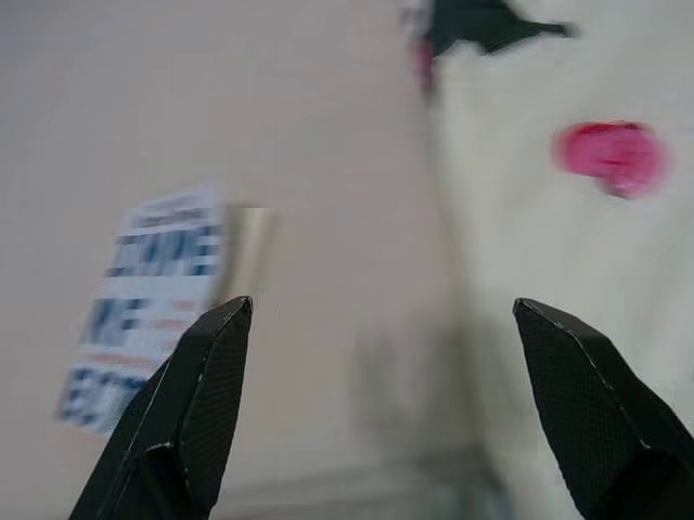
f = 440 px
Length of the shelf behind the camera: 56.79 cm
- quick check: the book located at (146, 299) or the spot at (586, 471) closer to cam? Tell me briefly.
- The spot at (586, 471).
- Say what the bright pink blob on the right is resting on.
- A white surface
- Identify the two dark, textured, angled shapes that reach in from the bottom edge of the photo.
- They are the fingers of the gripper.
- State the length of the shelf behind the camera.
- The shelf behind the camera is 56.79 cm long.
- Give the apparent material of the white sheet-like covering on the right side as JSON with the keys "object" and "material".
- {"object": "white covering", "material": "fabric, apparently"}
